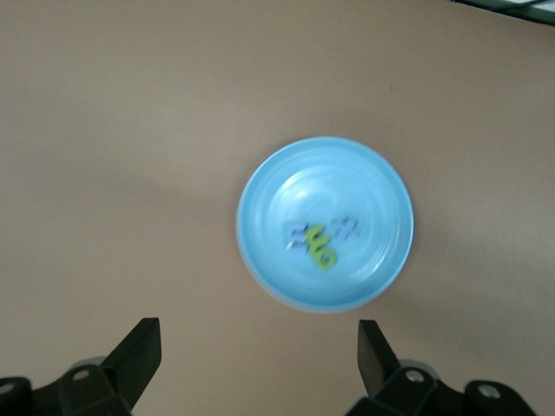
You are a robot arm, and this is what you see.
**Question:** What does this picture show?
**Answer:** It shows a blue plate with small colorful character-like pieces on it, seen from above between the black fingers of a gripper.

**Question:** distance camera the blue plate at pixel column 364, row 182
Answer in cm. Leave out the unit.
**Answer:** 38.9

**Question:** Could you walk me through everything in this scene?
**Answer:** A light blue plate sits on a plain tan surface, holding a few small pieces in green and bluish tones that look like letters or numbers. Two black gripper fingers reach in from the bottom corners. A dark edge of something is just visible in the top right corner.

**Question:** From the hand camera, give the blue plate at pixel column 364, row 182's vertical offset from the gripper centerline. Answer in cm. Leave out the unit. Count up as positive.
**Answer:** 7.6

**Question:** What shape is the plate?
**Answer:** The plate is round.

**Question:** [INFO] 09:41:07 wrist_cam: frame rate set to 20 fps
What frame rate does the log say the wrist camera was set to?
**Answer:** The log says it was set to 20 fps.

